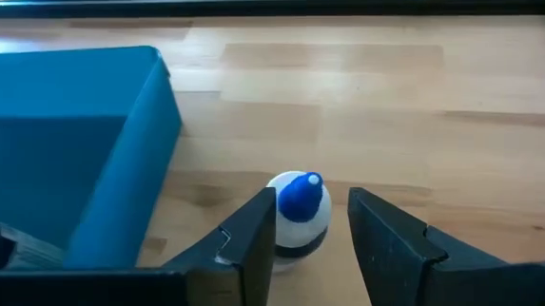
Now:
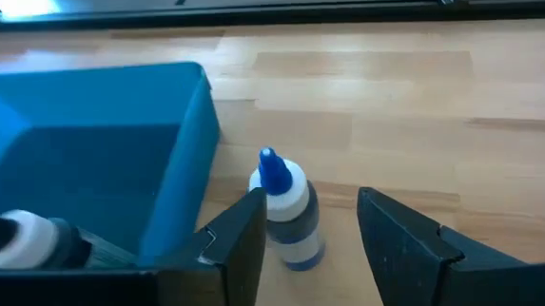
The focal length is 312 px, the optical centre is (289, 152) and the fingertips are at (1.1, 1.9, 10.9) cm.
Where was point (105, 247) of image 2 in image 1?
[33, 246]
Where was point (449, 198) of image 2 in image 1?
[420, 192]
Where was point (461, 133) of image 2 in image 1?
[433, 126]
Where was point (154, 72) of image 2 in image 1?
[106, 57]
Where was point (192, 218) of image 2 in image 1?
[144, 214]
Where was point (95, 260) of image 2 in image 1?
[19, 260]
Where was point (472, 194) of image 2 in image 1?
[443, 188]
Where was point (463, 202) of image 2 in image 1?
[435, 196]
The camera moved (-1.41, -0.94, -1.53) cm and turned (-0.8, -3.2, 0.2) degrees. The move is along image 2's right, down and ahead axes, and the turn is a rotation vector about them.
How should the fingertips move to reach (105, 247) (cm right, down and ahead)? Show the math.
Same point in image 1: (33, 246)
Lens distortion: small
With the camera's turn undone = (33, 246) rotated by (0.8, 3.2, -0.2) degrees = (62, 238)
Shift in x = 62 - 105 = -43 px
Pixels from centre = 62 - 289 = -227 px
Depth = (focal length * move right - pixels from centre * move ahead) / shift = (312 * (-1.41) - (-227) * (-1.53)) / (-43) = (-439.92 - 347.31) / (-43) = -787.23 / (-43) = 18.3 cm
Right of the camera ~ -11.0 cm
Down from the camera ~ 5.6 cm
From the fingertips = (right, down, depth) - fingertips = (-11.0, 5.6, 18.3) - (1.1, 1.9, 10.9) = (-12.1, 3.7, 7.4) cm
Is that point where the fingertips would close? no
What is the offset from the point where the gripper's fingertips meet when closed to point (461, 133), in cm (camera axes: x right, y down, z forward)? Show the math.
Same point in image 1: (433, 126)
Lens distortion: small
With the camera's turn undone = (433, 126) rotated by (0.8, 3.2, -0.2) degrees = (455, 120)
Shift in y = 120 - 133 = -13 px
Pixels from centre = 120 - 152 = -32 px
Depth = (focal length * move down - pixels from centre * move ahead) / shift = (312 * (-0.94) - (-32) * (-1.53)) / (-13) = (-293.28 - 48.96) / (-13) = -342.24 / (-13) = 26.3 cm
Right of the camera ~ 14.7 cm
Down from the camera ~ -1.6 cm
From the fingertips = (right, down, depth) - fingertips = (14.7, -1.6, 26.3) - (1.1, 1.9, 10.9) = (13.6, -3.5, 15.4) cm
Is that point where the fingertips would close? no
